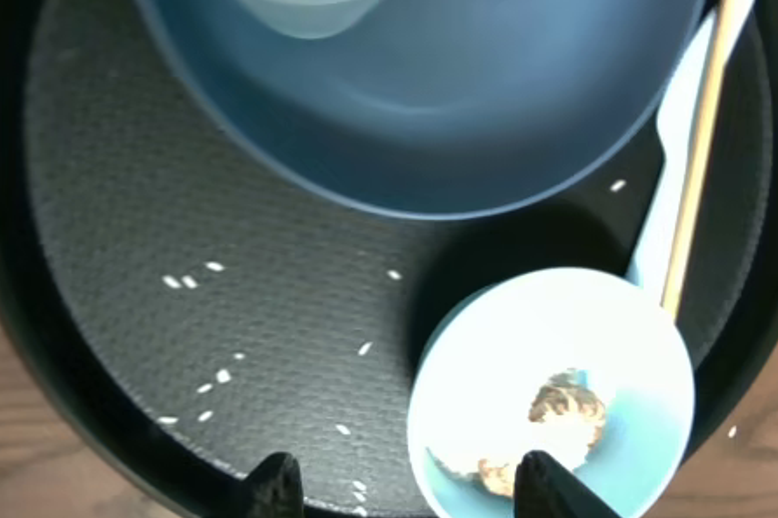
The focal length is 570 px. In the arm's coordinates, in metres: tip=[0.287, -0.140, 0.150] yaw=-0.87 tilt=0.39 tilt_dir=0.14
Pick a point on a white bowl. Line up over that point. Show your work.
White bowl: at (564, 320)
Going straight down, the gripper lands at: (332, 310)
Offset right in the image ~ 0.101 m
Offset up in the image ~ -0.004 m
Image right, in the arm's axes = (cos(yaw), sin(yaw)) = (cos(-0.87), sin(-0.87)) = (0.645, -0.764)
Image up, in the arm's axes = (-sin(yaw), cos(yaw)) = (0.764, 0.645)
Move = offset right * image right + offset up * image up = 0.101 * (0.645, -0.764) + (-0.004) * (0.764, 0.645) = (0.062, -0.080) m
New position = tip + move = (0.287, -0.140) + (0.062, -0.080) = (0.349, -0.220) m
Distance to move = sqrt(0.062**2 + (-0.080)**2) = 0.101 m
Lined up before moving (within 0.02 m)? 0.101 >= 0.02, so no
